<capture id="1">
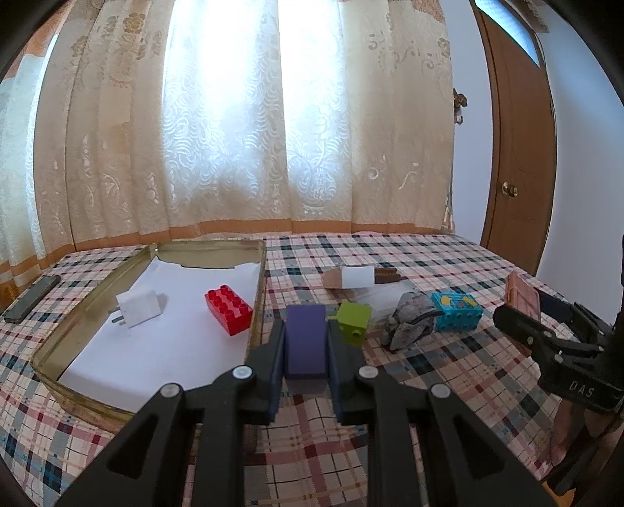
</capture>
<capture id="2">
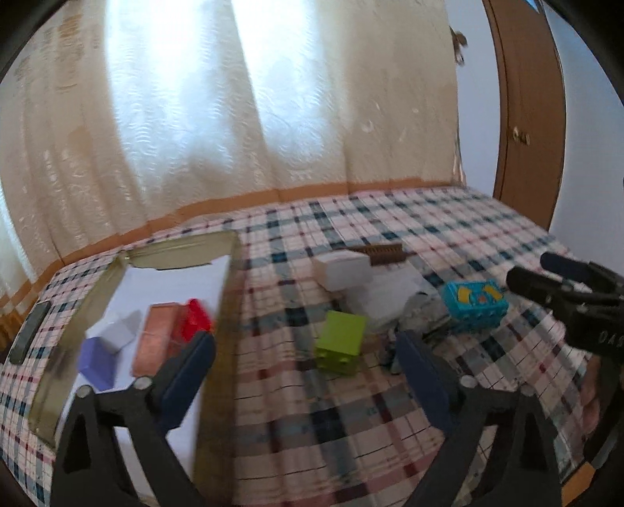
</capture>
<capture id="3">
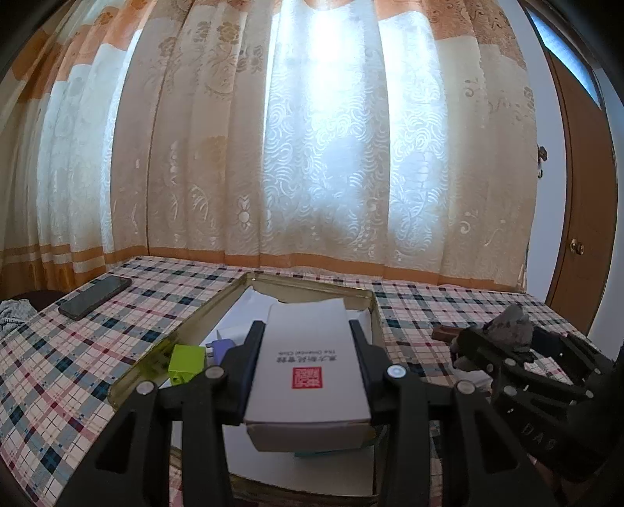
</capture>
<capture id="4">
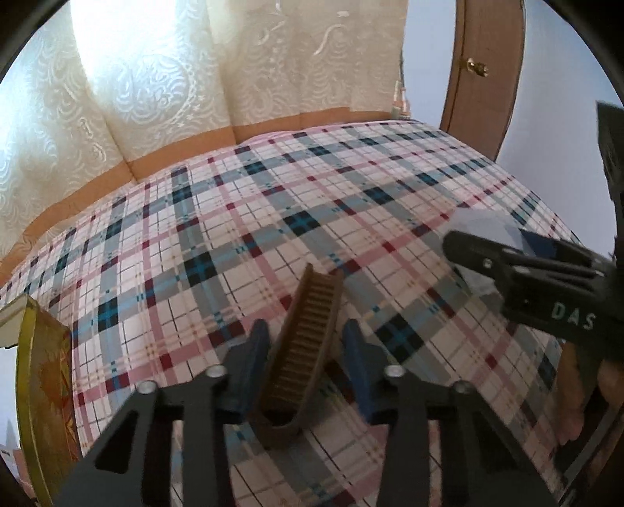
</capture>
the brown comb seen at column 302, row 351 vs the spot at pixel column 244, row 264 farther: spot at pixel column 244, row 264
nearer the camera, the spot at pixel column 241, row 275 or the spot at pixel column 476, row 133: spot at pixel column 241, row 275
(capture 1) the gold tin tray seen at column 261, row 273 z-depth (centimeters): 25.2
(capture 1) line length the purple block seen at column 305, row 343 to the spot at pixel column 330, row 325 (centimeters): 1.5
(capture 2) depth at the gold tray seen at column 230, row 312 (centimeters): 19.8
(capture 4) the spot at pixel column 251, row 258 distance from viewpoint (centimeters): 16.1
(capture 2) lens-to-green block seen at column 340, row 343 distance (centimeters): 16.1
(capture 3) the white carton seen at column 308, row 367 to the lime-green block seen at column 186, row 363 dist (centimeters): 14.5
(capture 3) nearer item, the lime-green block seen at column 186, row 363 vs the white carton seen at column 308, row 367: white carton
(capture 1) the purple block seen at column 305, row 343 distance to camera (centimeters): 10.0
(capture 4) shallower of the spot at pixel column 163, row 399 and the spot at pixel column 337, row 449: spot at pixel column 163, row 399
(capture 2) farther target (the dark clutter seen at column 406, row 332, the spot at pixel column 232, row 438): spot at pixel column 232, row 438
